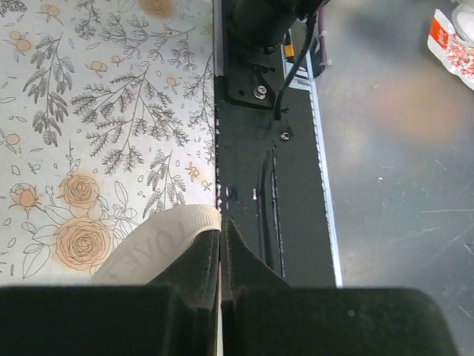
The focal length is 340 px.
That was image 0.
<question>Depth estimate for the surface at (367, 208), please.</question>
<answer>roughly 37.7 cm</answer>
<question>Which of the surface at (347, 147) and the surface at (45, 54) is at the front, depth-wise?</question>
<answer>the surface at (45, 54)</answer>
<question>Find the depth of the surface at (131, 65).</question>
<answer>roughly 31.9 cm</answer>
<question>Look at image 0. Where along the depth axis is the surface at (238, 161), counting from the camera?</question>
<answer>roughly 32.9 cm</answer>
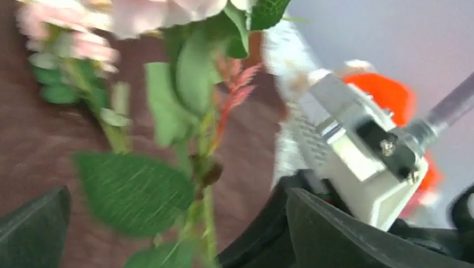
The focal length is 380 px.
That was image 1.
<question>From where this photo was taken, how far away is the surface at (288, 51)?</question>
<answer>roughly 80.5 cm</answer>
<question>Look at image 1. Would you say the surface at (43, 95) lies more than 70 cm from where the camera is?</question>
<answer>no</answer>
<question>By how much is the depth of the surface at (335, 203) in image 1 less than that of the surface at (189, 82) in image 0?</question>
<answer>14.0 cm</answer>
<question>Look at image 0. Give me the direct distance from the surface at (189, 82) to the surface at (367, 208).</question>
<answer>roughly 23.6 cm</answer>
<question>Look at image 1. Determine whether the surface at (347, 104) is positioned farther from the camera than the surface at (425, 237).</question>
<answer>no</answer>
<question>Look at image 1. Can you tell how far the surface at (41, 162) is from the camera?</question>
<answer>roughly 40.0 cm</answer>
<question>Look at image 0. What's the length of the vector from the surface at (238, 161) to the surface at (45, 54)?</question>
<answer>roughly 19.6 cm</answer>
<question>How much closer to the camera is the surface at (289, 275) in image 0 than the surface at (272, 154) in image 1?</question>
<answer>34.5 cm</answer>
